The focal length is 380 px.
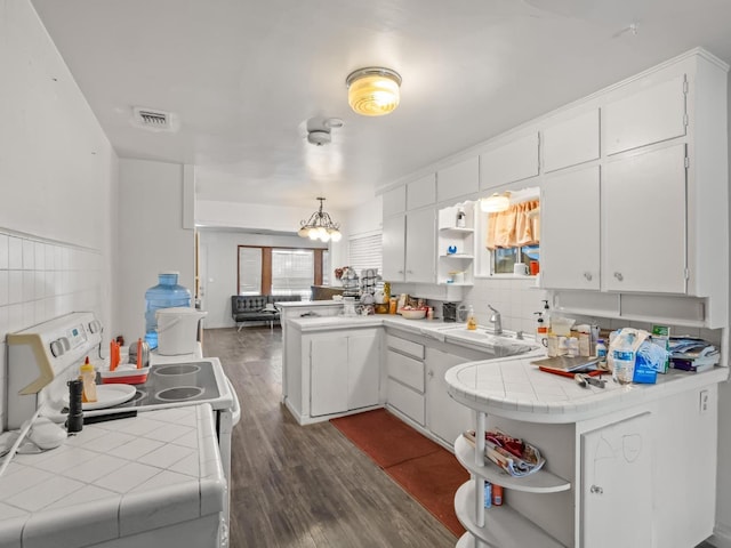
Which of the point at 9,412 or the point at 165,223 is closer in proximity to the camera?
the point at 9,412

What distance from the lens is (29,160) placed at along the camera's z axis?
1.41 meters

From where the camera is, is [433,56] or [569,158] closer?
[433,56]

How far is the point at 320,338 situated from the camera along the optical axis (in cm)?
344

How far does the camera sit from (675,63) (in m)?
1.82

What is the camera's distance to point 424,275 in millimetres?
3674

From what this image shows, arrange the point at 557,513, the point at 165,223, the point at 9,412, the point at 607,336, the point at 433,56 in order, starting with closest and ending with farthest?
1. the point at 9,412
2. the point at 557,513
3. the point at 433,56
4. the point at 607,336
5. the point at 165,223

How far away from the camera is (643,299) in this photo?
6.79 ft

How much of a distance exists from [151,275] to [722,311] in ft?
13.2

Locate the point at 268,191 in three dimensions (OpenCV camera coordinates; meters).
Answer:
(-1.24, -1.06, 4.88)

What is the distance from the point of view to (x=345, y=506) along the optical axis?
2.21 meters

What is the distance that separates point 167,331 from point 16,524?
1.46 metres

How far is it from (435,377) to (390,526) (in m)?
1.23

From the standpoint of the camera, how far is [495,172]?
111 inches

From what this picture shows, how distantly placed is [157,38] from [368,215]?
4.26m

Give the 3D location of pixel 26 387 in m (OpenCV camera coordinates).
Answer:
(-1.06, 0.36, 1.19)

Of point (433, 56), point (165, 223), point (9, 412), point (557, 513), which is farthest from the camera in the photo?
point (165, 223)

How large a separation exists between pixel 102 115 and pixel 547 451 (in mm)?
3171

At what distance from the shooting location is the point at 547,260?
95.5 inches

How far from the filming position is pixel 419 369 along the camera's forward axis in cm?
323

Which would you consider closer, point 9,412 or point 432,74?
point 9,412

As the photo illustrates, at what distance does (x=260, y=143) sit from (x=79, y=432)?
246 centimetres

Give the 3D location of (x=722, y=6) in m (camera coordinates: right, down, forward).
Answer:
(1.39, -1.04, 1.47)
